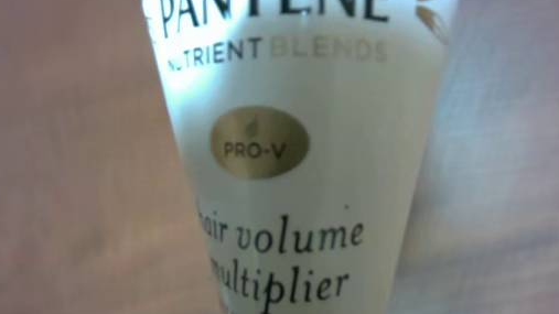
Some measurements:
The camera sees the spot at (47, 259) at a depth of 22.8 cm.
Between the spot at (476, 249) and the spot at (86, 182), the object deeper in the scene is the spot at (86, 182).
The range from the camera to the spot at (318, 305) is 5.6 cm.
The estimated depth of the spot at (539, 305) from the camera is 14.6 cm.
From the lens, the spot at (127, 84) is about 20.9 cm away.
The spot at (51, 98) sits 22.6 cm from the camera.
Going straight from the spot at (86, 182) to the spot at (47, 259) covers 5.7 cm.
